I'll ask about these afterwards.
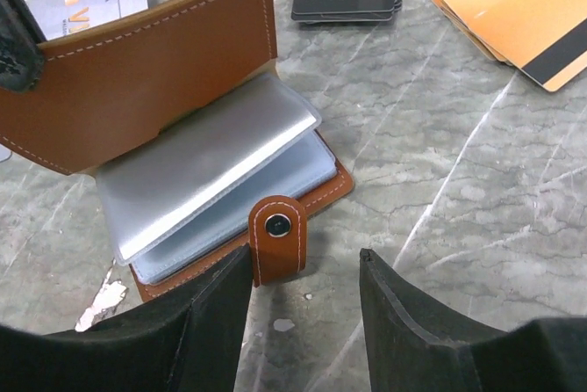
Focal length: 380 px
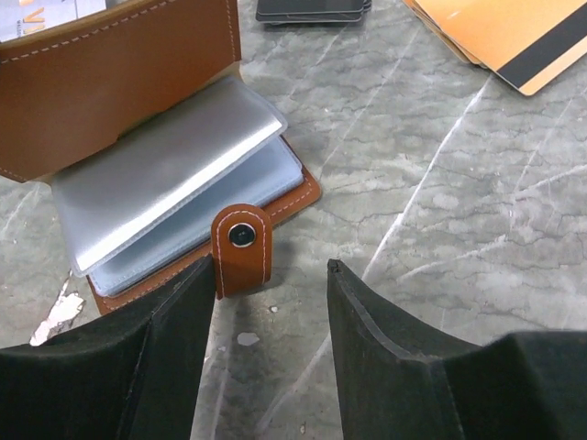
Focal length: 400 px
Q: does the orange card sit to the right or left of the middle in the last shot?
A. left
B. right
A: B
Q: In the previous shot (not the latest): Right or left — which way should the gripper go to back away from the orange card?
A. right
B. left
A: B
